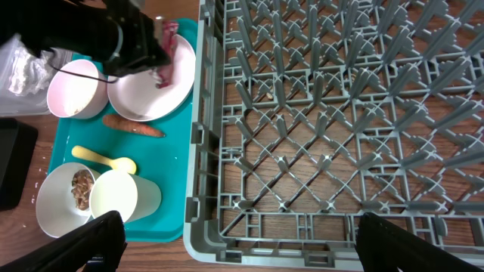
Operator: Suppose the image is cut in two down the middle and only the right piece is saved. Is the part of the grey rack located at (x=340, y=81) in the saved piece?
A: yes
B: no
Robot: A
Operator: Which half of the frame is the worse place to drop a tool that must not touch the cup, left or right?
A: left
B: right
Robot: A
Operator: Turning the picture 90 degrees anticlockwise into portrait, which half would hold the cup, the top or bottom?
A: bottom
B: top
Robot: A
